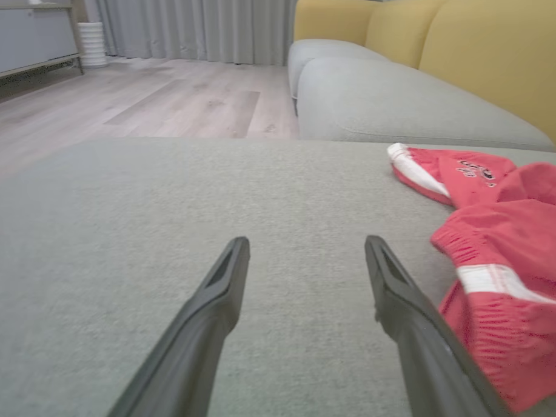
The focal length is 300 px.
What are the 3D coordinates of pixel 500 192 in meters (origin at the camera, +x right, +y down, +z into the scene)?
(0.177, -0.013, 0.219)

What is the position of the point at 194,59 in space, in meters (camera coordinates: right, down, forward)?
(-0.928, -1.684, 3.477)

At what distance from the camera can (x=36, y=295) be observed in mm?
193

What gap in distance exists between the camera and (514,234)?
6.84 inches

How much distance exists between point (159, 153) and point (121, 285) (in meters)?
0.223

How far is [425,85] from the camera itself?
3.003 ft

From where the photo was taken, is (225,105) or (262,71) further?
(262,71)

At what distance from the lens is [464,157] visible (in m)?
0.330

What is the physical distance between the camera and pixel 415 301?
0.235 ft

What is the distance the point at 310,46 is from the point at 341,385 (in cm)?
213.0

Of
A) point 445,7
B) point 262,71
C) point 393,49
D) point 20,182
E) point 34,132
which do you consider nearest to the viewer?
point 20,182

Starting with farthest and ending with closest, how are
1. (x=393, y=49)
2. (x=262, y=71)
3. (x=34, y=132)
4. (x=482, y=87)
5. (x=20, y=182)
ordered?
(x=262, y=71), (x=393, y=49), (x=34, y=132), (x=482, y=87), (x=20, y=182)

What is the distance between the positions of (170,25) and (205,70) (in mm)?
829

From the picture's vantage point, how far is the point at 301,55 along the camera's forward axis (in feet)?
5.879

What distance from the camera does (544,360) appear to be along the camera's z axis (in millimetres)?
114

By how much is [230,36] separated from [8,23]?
6.656 feet

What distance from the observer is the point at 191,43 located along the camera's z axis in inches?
133.76

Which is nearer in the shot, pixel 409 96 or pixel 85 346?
pixel 85 346

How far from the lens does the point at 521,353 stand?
10.5 cm

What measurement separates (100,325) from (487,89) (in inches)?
47.65

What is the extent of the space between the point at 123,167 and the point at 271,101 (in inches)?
73.96

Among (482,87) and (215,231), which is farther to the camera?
(482,87)

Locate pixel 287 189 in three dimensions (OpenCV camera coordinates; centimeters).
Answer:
(0.9, -1.9, 29.4)
